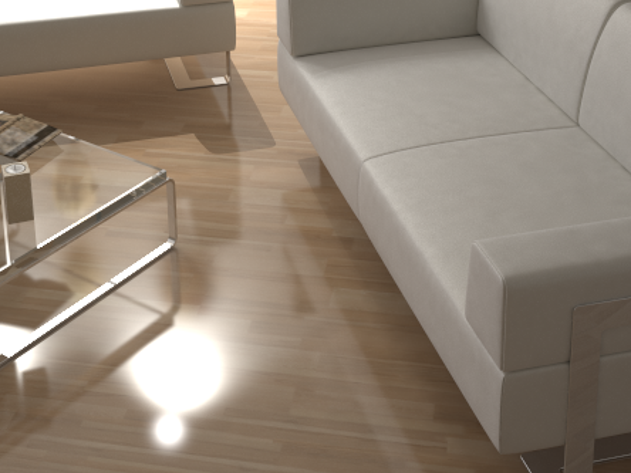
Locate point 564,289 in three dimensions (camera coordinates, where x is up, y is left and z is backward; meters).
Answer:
(-0.09, -0.47, -2.47)

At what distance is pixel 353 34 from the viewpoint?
3.84 meters

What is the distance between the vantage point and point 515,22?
12.0 ft

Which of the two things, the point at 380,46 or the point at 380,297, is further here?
the point at 380,46

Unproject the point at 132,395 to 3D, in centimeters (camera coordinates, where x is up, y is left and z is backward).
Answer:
(-36, 43, -308)

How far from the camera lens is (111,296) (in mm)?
3419

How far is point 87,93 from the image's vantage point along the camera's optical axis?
177 inches

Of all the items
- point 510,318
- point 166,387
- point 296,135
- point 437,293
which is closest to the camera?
point 510,318

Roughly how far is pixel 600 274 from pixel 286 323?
1.05 metres

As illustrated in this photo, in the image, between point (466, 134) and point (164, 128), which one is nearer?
point (466, 134)

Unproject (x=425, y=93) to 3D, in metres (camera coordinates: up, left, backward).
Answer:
(0.40, -0.31, -3.54)

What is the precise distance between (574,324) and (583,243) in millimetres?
154

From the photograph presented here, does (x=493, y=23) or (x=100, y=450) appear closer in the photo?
(x=100, y=450)

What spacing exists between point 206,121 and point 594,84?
1.51m

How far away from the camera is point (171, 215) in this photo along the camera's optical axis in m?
3.58

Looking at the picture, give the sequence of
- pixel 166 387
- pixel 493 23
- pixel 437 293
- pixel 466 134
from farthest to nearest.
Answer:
pixel 493 23
pixel 466 134
pixel 166 387
pixel 437 293

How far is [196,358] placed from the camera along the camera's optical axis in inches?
126

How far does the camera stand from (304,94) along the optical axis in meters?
3.71

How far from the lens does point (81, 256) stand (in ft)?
11.8

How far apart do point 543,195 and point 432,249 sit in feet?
1.14

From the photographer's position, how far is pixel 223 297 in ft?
11.2

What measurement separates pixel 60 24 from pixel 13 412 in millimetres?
1557

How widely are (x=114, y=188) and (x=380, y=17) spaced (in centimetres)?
102
